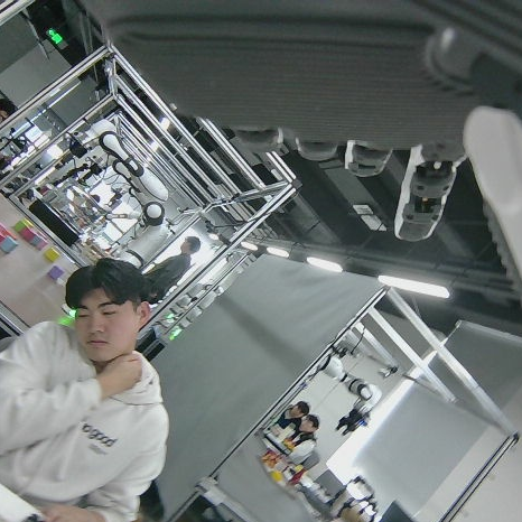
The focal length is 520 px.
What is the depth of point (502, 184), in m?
0.083
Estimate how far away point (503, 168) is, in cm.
8.2
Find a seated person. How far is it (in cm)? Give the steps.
Location: (68, 416)
Opposite edges: (20, 336), (162, 469)
Apparent size = √((162 - 20)² + (469 - 336)²) = 195 px
True size ≈ 53.0 cm
Distance = focal length × true size / apparent size = 520 × 53.0 / 195 = 141.3 cm
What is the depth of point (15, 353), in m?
1.288
